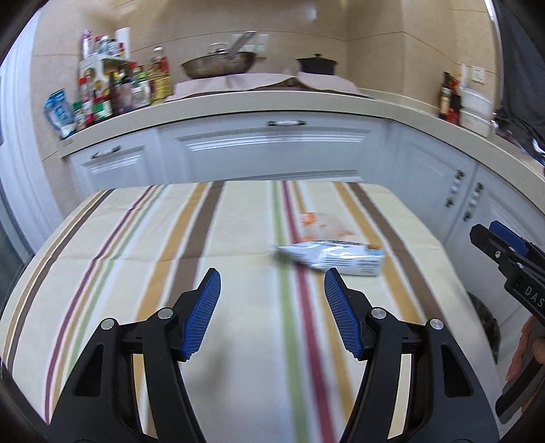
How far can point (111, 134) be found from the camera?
0.46 meters

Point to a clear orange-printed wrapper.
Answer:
(320, 223)

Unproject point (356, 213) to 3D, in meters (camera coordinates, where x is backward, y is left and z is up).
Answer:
(-0.335, -0.139, 0.012)

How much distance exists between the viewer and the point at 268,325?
0.602ft

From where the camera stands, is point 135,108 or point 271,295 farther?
point 135,108

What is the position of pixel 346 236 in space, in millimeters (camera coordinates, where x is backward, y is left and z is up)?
(-244, -89, -19)

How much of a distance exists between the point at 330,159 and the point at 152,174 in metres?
0.61

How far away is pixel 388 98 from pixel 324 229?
2.805ft

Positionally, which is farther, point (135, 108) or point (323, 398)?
point (135, 108)

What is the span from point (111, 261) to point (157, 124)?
444 millimetres

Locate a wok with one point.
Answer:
[218, 65]

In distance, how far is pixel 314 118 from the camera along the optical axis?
1.972 feet

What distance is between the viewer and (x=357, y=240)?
0.919ft

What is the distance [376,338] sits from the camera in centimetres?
6.2

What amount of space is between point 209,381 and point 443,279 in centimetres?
30.1

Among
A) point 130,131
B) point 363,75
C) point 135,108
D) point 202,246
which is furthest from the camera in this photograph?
point 363,75

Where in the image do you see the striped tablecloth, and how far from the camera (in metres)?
(136, 239), 0.281 metres

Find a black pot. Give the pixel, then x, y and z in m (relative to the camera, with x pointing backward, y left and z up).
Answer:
[317, 65], at (-0.702, -0.185, 0.659)

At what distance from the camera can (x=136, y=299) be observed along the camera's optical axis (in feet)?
0.64

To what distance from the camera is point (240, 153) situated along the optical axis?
0.62 metres

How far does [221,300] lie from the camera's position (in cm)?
20.6
